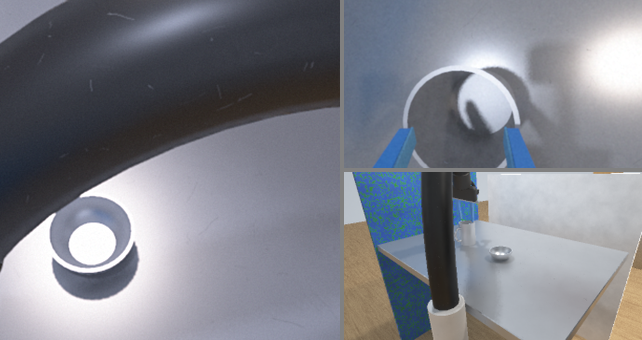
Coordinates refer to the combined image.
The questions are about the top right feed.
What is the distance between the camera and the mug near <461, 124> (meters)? 0.218 meters.
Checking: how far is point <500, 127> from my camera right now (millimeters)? 215 millimeters.
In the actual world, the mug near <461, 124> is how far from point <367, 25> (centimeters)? 16.4 centimeters.
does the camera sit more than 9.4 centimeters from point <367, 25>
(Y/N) Y.
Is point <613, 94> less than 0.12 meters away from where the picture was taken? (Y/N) N.
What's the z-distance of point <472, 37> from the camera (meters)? 0.217 meters.
